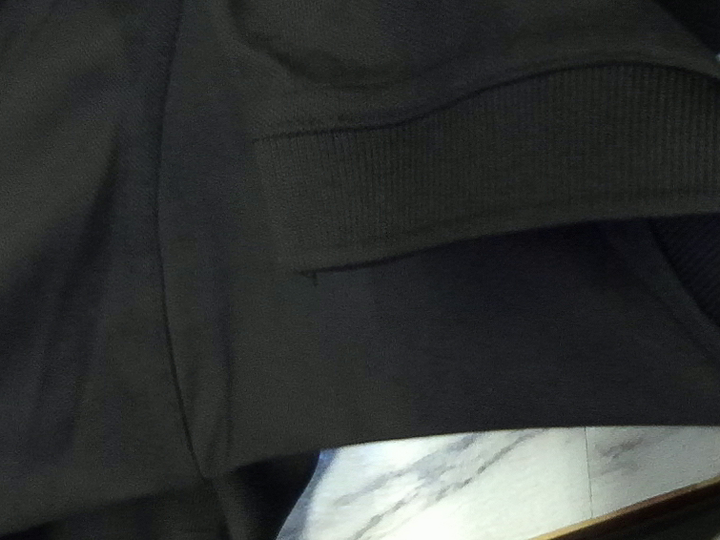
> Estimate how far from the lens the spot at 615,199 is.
147 millimeters
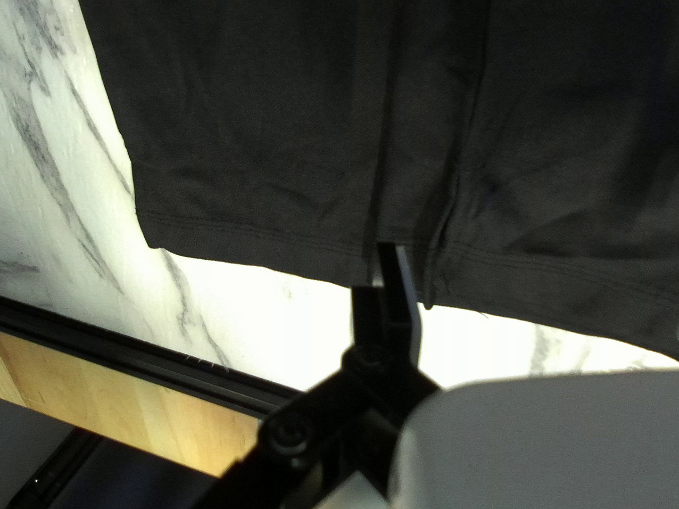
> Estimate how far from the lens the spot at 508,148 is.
180 millimeters
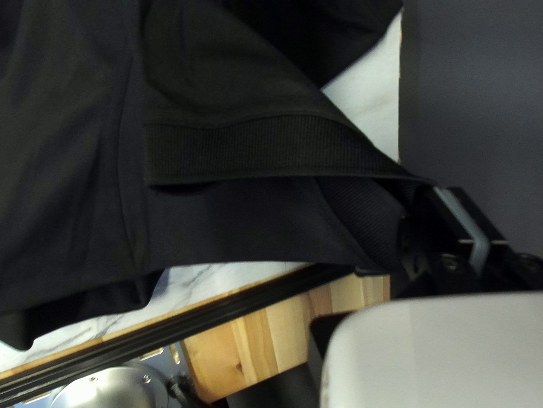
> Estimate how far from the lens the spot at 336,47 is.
361 millimeters
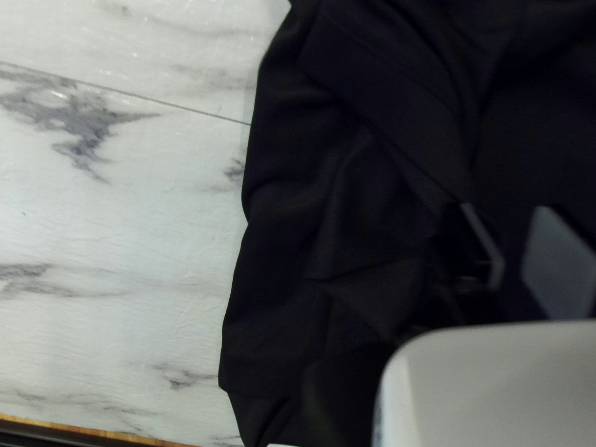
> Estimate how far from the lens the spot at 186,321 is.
300 millimeters
